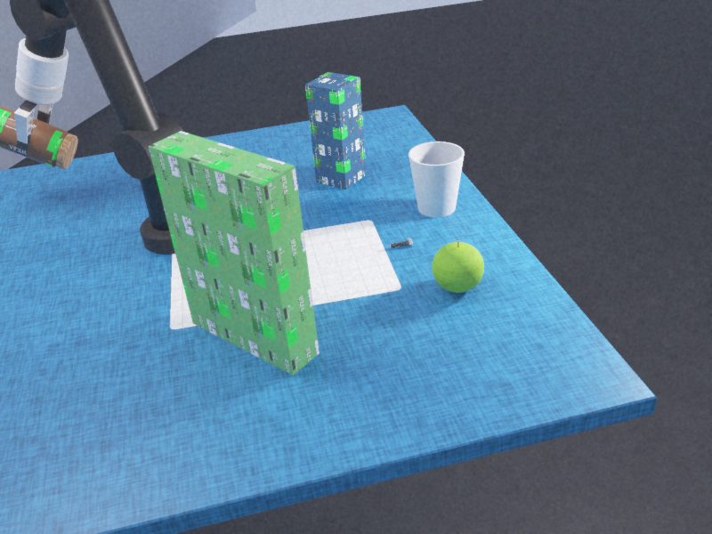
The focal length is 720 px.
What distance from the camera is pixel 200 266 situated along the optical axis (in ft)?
3.028

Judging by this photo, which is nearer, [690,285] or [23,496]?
[23,496]

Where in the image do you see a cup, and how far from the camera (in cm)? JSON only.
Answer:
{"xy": [436, 178], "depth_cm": 115.9}

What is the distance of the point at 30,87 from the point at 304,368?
0.670 metres

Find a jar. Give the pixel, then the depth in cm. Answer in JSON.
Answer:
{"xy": [42, 141], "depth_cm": 123.8}

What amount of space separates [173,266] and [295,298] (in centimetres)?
35.6

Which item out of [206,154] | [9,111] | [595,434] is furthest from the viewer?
[595,434]

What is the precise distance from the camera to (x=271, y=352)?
91.6 centimetres

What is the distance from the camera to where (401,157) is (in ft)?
4.642

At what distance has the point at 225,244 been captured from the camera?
0.860 meters

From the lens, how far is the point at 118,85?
1.046 metres

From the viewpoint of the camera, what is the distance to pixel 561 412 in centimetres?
82.7

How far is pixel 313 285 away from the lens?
1.072 m

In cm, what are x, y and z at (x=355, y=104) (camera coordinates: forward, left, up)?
(126.8, 0.1, 28.7)

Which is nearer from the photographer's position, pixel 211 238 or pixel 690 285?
pixel 211 238

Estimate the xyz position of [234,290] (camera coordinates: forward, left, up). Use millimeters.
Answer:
(899, 152, -30)

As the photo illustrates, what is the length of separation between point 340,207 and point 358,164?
0.368ft

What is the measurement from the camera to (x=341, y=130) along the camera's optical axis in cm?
125.1

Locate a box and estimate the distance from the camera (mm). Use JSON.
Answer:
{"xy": [336, 129], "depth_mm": 1255}

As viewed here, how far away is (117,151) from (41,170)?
1.574 ft
